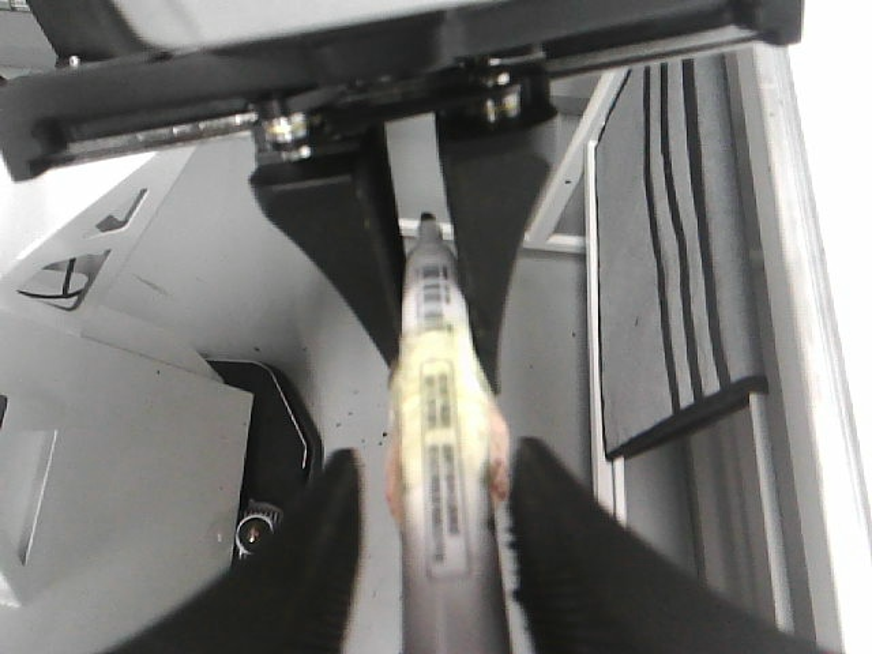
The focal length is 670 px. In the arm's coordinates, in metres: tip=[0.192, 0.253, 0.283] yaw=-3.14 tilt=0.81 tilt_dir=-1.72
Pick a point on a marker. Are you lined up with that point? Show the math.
Marker: at (439, 410)
Where the gripper would land if lowered straight down: (445, 494)
Error right in the picture ≈ -0.003 m
Error up in the picture ≈ 0.011 m
Picture right, in the arm's axes = (cos(yaw), sin(yaw)) = (cos(-3.14), sin(-3.14)) = (-1.000, -0.002)
Picture up, in the arm's axes = (-sin(yaw), cos(yaw)) = (0.002, -1.000)
Move = error right · picture right + error up · picture up = -0.003 · (-1.000, -0.002) + 0.011 · (0.002, -1.000) = (0.003, -0.011) m
New position = tip + move = (0.192, 0.253) + (0.003, -0.011) = (0.195, 0.242) m
Length of the move = √(0.003² + (-0.011)²) = 0.011 m
Lined up (within 0.02 m)? 0.011 < 0.02, so yes
